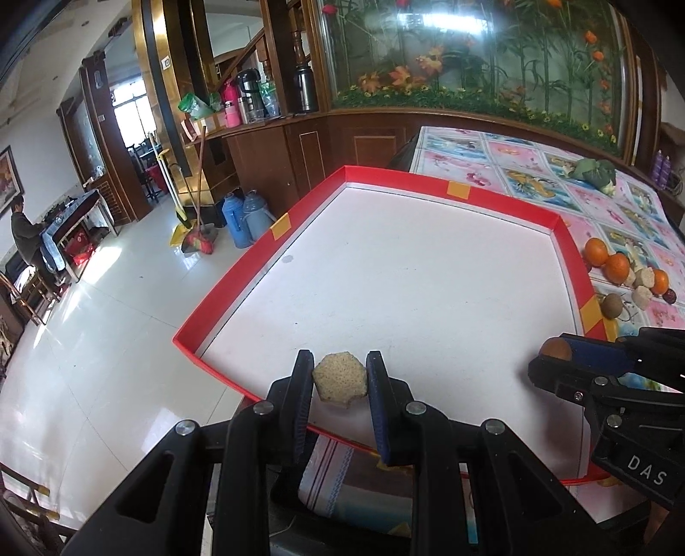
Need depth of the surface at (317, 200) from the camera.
25.4 centimetres.
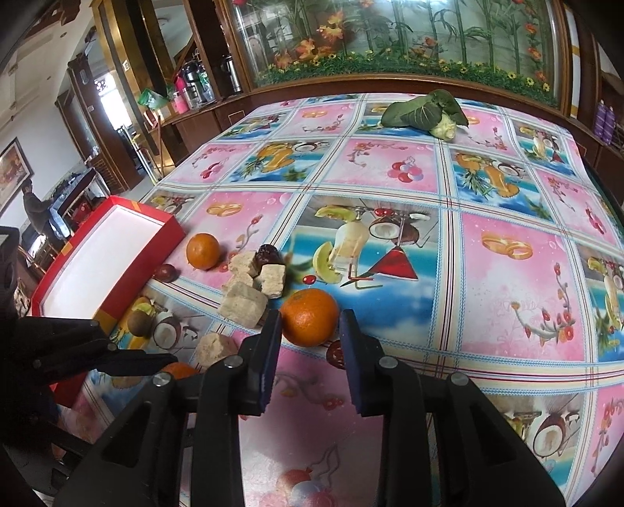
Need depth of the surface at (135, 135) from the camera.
168.8 centimetres.
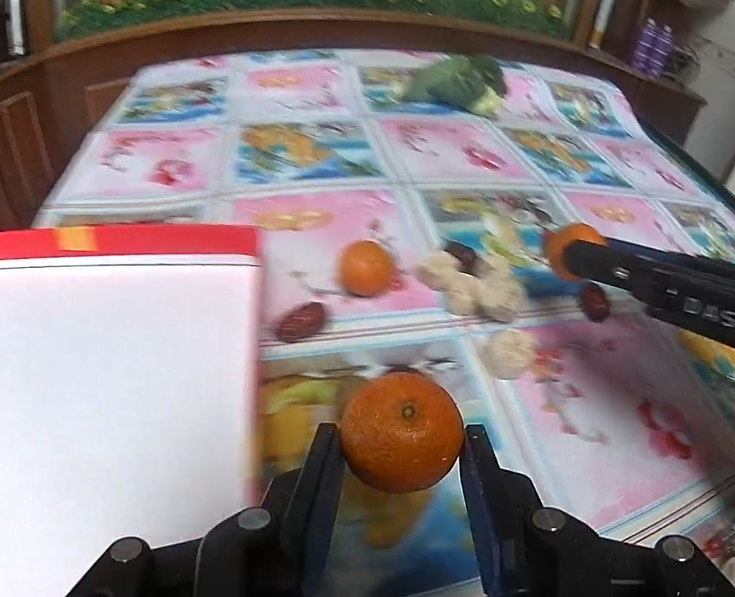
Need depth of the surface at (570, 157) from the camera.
44.7 centimetres.
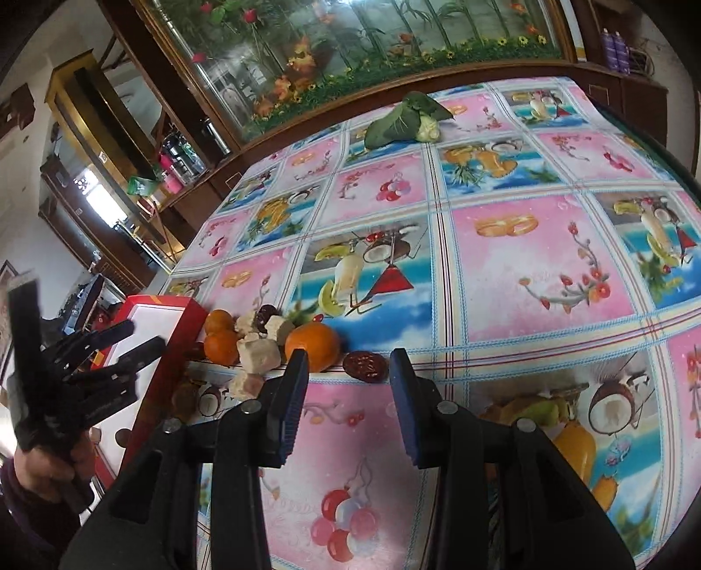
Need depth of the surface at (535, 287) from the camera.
14.4 centimetres.
